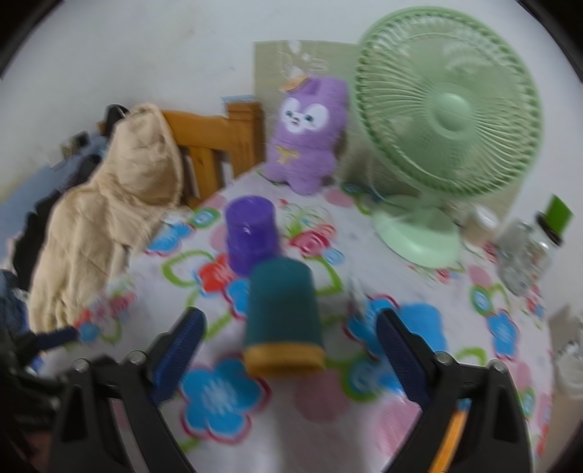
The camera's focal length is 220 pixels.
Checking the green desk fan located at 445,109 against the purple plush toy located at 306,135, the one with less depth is the green desk fan.
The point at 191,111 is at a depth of 493 millimetres.
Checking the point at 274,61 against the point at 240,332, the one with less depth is the point at 240,332.
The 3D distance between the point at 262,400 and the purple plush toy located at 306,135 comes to 364 millimetres.
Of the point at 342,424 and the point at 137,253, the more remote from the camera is the point at 137,253.
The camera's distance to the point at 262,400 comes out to 166 millimetres.
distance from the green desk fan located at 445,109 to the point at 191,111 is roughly 602 millimetres
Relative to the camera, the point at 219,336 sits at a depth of 209 millimetres.
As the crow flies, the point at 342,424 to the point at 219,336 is 147 millimetres.
